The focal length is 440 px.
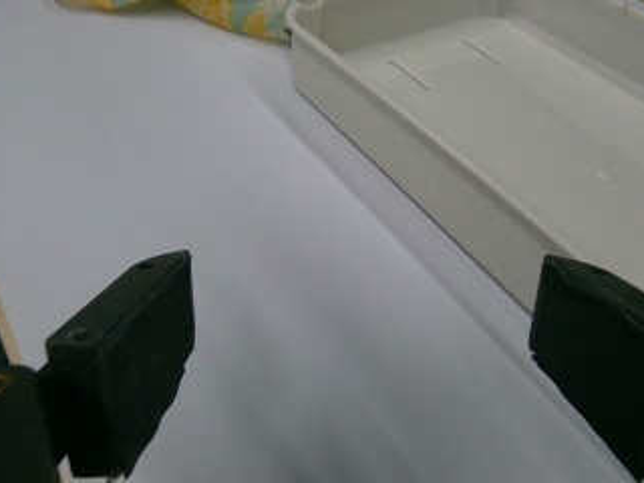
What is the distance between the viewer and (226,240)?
0.179 metres

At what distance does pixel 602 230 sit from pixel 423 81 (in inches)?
5.03

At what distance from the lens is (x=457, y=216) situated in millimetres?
180

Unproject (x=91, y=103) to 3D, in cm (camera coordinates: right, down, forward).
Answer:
(-11.9, -7.1, 22.4)

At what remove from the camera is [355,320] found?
0.162m

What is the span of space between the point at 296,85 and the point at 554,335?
0.191m

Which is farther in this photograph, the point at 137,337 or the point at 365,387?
the point at 365,387

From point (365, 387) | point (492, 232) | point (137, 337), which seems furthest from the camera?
point (492, 232)

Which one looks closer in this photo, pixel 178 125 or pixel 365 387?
pixel 365 387

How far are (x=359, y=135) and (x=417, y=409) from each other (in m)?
0.127

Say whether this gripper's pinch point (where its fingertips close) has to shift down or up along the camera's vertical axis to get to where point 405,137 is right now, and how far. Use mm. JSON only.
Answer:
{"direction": "up", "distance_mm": 52}

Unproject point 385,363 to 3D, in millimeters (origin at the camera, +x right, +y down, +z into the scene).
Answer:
(22, 43, 153)

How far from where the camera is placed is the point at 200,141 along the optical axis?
213mm

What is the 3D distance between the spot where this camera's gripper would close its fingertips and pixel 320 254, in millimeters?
67

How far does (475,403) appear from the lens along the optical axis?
5.80 inches

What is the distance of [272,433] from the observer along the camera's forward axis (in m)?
0.136

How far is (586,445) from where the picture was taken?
0.466ft

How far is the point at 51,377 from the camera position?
2.41 inches

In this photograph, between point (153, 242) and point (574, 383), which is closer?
point (574, 383)

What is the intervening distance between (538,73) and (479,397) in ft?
0.731

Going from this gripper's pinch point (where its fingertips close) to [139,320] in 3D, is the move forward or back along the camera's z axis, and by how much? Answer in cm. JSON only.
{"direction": "back", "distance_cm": 4.3}

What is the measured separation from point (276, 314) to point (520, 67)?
233 mm

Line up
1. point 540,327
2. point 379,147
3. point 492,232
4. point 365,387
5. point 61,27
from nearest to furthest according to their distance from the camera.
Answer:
point 540,327, point 365,387, point 492,232, point 379,147, point 61,27

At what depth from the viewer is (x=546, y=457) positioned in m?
0.139

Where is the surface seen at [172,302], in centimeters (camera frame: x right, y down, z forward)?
(-2.8, 1.1, 8.1)

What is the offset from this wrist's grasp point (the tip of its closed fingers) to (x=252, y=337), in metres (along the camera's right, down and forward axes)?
(-0.033, 0.025, 0.042)

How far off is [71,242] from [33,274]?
18 mm
